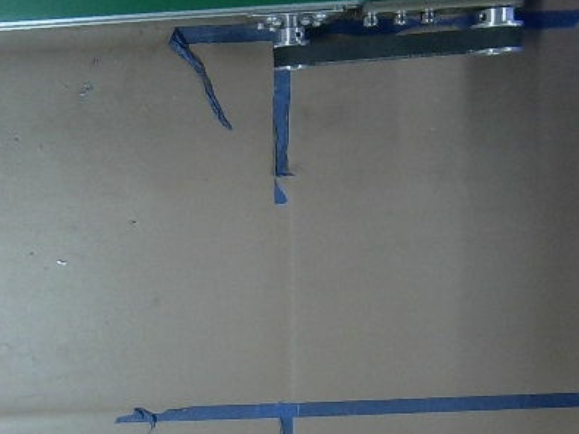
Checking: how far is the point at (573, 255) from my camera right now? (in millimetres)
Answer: 451 mm, roughly.
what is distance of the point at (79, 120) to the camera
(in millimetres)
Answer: The point at (79, 120) sits about 409 mm away.
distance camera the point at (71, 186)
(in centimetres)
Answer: Maybe 41.4 cm.
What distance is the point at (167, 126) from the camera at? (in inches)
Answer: The point at (167, 126) sits about 16.3 in away.
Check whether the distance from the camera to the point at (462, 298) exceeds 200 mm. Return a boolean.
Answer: true
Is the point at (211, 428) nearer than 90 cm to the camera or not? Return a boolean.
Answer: true
